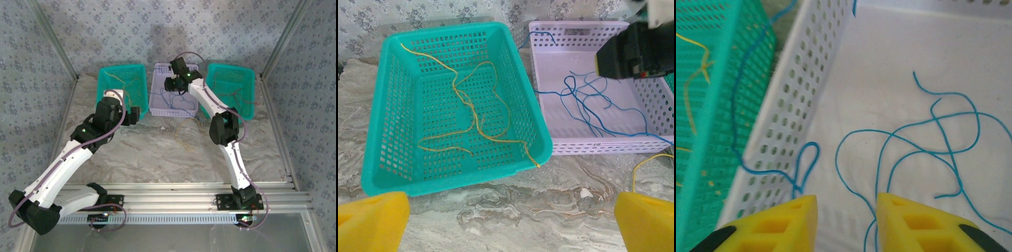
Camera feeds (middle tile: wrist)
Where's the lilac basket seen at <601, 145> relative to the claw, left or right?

right

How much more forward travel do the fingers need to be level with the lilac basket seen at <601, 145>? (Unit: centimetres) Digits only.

22.7

